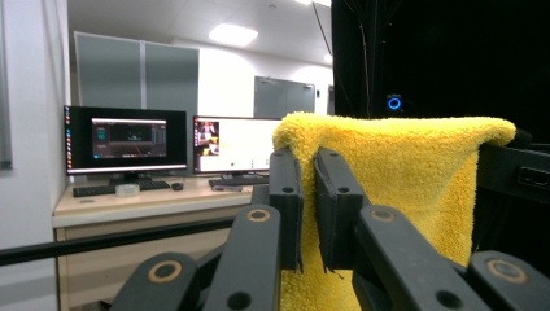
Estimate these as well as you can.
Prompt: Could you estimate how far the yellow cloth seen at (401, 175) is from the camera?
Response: Roughly 5.1 in

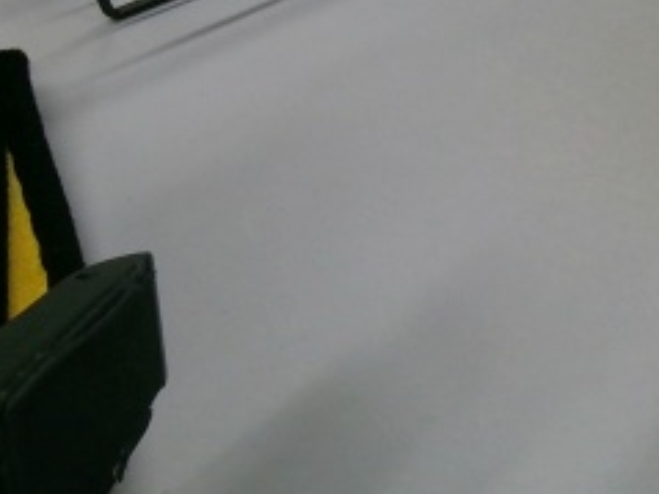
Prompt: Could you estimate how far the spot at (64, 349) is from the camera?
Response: Roughly 2.7 in

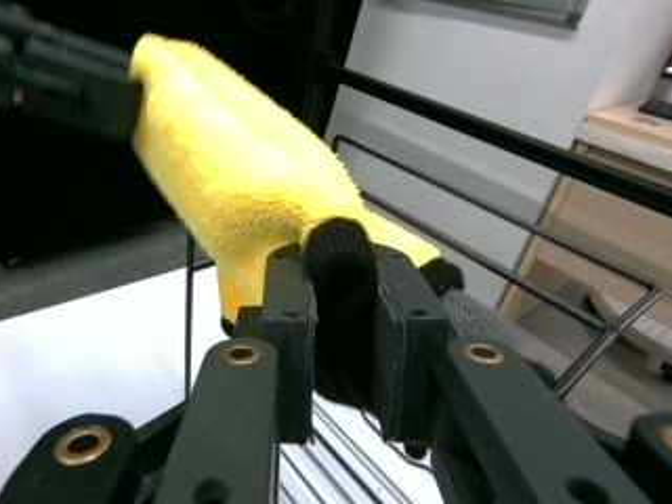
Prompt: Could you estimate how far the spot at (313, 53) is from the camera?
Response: Roughly 53.6 in

